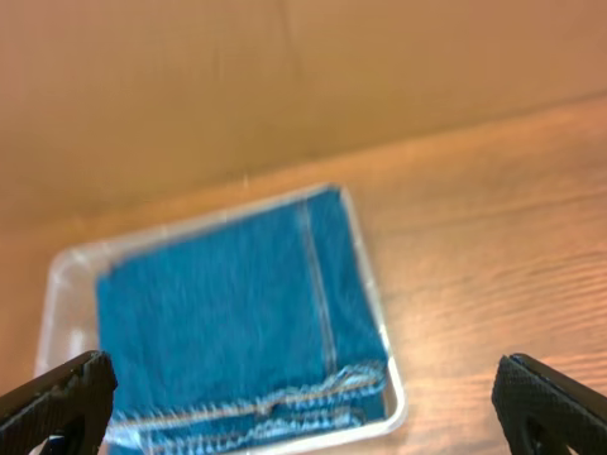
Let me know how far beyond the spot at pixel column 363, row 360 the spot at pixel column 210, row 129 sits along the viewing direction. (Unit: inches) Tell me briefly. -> About 9.1 inches further away.
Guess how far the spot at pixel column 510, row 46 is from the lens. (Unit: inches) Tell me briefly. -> Estimated at 22.3 inches.
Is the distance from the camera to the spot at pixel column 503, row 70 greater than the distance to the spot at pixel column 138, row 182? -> no
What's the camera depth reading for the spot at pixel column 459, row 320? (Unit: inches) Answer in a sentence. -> It's about 20.8 inches away.
